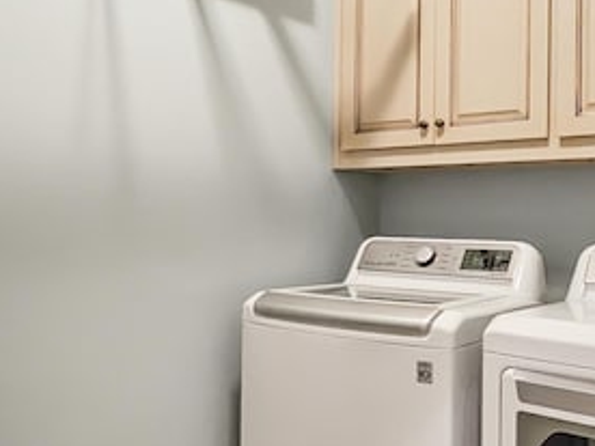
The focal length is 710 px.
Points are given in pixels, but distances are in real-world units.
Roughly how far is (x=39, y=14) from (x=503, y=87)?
1275mm

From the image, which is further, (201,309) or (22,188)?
(201,309)

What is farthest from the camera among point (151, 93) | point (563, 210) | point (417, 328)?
point (563, 210)

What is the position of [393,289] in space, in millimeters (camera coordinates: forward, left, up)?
(2209, -299, -209)

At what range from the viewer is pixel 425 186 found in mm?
2643

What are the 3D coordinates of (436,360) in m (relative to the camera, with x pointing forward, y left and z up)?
(1.61, -0.32, -0.31)

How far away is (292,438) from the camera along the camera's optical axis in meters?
1.89

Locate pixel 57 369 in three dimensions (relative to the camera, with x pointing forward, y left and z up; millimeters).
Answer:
(1732, 584, -357)

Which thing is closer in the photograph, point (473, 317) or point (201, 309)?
point (473, 317)

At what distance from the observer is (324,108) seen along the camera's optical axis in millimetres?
2473

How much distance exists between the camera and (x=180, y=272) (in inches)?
79.2

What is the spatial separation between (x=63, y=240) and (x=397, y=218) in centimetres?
138

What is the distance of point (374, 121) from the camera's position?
2389 mm

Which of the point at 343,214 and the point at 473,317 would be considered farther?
the point at 343,214

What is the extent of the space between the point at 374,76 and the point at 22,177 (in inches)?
47.8

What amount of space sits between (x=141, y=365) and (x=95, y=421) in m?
0.19

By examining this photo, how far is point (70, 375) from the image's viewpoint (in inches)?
69.2

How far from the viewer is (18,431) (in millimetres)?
1661

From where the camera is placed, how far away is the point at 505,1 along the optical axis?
208 cm

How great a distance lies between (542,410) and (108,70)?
1315 millimetres

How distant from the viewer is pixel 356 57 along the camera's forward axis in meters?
2.44

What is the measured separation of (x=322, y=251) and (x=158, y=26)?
96 centimetres

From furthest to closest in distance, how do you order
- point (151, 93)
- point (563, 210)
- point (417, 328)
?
point (563, 210), point (151, 93), point (417, 328)
